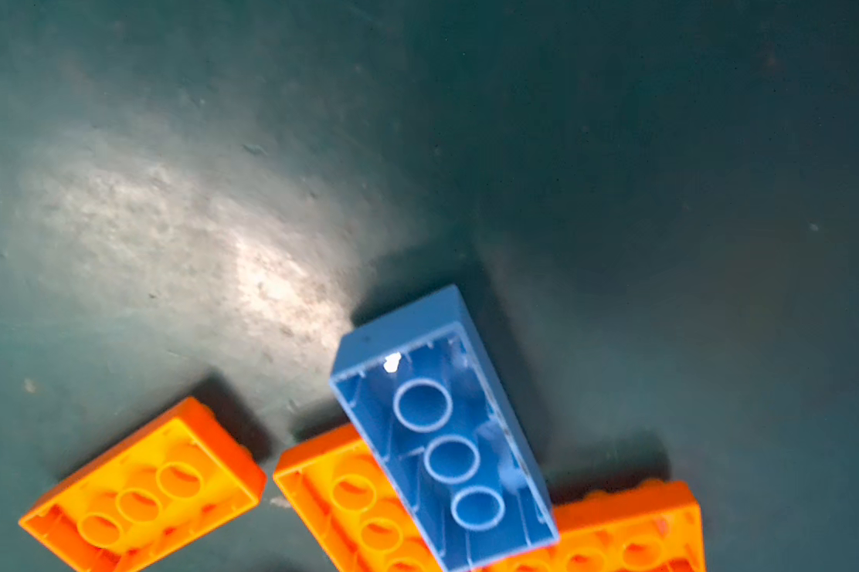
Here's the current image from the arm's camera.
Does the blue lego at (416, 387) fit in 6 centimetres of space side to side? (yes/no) yes
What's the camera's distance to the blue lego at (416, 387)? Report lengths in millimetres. 124 millimetres
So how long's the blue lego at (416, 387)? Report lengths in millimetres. 66 millimetres
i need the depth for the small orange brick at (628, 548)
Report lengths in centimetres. 15.6 centimetres
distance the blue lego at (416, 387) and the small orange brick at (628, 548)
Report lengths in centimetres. 8.6 centimetres
